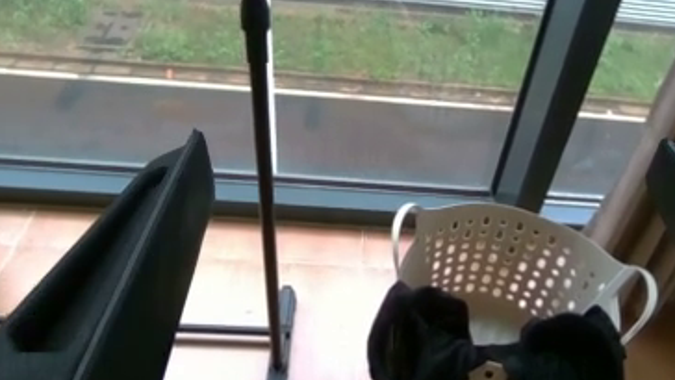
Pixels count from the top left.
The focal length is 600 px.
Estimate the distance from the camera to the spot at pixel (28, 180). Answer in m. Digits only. 1.62
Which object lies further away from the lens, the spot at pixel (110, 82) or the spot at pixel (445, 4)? spot at pixel (110, 82)
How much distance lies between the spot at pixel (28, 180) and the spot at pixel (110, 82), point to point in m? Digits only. 0.36
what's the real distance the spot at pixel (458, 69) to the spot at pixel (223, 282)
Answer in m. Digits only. 0.76
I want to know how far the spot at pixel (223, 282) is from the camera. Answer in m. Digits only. 1.44
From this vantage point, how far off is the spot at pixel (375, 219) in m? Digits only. 1.59
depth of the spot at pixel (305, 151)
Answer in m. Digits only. 1.62
